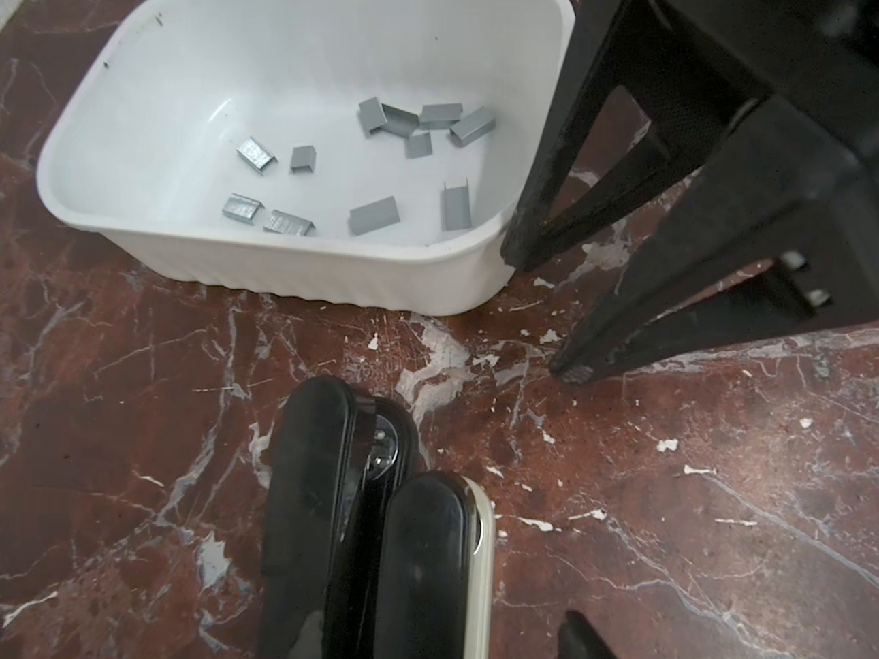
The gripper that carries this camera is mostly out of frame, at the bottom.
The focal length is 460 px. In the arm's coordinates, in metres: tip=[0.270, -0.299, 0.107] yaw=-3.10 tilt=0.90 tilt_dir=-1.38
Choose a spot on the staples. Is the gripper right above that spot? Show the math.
Staples: pixel (373, 216)
Going straight down, the gripper lands at: (461, 627)
Error right in the image ≈ -0.049 m
Error up in the image ≈ 0.187 m
Image right, in the arm's axes = (cos(yaw), sin(yaw)) = (cos(-3.10), sin(-3.10)) = (-0.999, -0.042)
Image up, in the arm's axes = (-sin(yaw), cos(yaw)) = (0.042, -0.999)
Move = error right * image right + error up * image up = -0.049 * (-0.999, -0.042) + 0.187 * (0.042, -0.999) = (0.057, -0.185) m
New position = tip + move = (0.270, -0.299) + (0.057, -0.185) = (0.327, -0.484) m
Length of the move = sqrt(0.057^2 + (-0.185)^2) = 0.194 m
Lined up (within 0.02 m)? 0.194 >= 0.02, so no
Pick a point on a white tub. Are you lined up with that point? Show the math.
White tub: pixel (282, 287)
Going straight down, the gripper lands at: (461, 627)
Error right in the image ≈ -0.090 m
Error up in the image ≈ 0.140 m
Image right, in the arm's axes = (cos(yaw), sin(yaw)) = (cos(-3.10), sin(-3.10)) = (-0.999, -0.042)
Image up, in the arm's axes = (-sin(yaw), cos(yaw)) = (0.042, -0.999)
Move = error right * image right + error up * image up = -0.090 * (-0.999, -0.042) + 0.140 * (0.042, -0.999) = (0.096, -0.136) m
New position = tip + move = (0.270, -0.299) + (0.096, -0.136) = (0.366, -0.435) m
Length of the move = sqrt(0.096^2 + (-0.136)^2) = 0.166 m
Lined up (within 0.02 m)? 0.166 >= 0.02, so no
